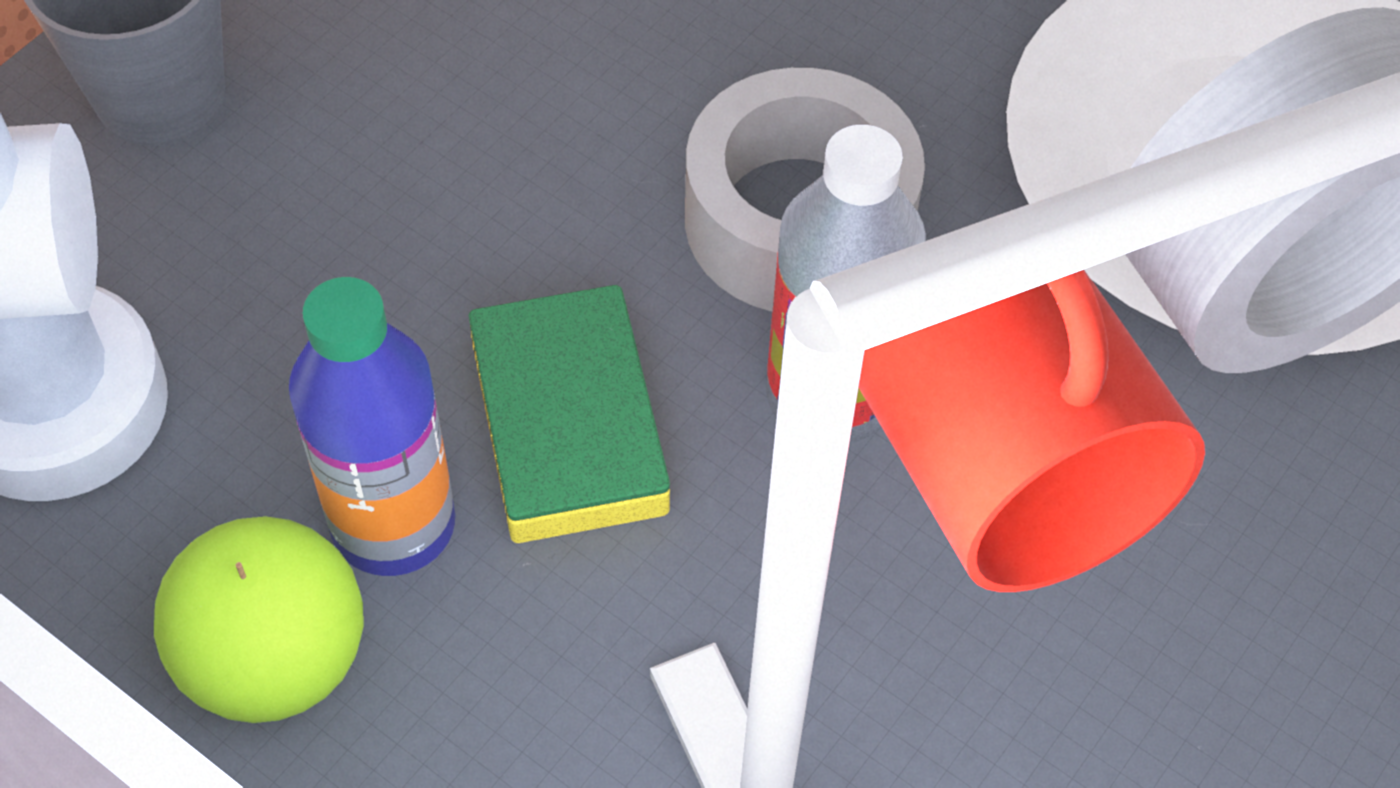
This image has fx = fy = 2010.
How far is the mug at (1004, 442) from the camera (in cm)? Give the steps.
Real span ≈ 7.4 cm
Edge pixels: (921, 492), (1147, 359)
Span in pixels = sqrt((1147 - 921)^2 + (492 - 359)^2) = 262 px
Distance = focal length * real span / span in pixels = 2010 * 7.4 / 262 = 56.8 cm
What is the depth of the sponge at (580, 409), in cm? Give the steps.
Real span ≈ 7.2 cm
Edge pixels: (489, 428), (648, 396)
Span in pixels = sqrt((648 - 489)^2 + (428 - 396)^2) = 162 px
Distance = focal length * real span / span in pixels = 2010 * 7.2 / 162 = 89.3 cm
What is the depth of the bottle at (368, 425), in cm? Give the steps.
Real span ≈ 5.4 cm
Edge pixels: (304, 444), (436, 407)
Span in pixels = sqrt((436 - 304)^2 + (444 - 407)^2) = 137 px
Distance = focal length * real span / span in pixels = 2010 * 5.4 / 137 = 79.2 cm
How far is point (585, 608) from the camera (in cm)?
87.4
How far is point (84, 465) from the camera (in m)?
0.879
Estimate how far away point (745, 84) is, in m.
0.969
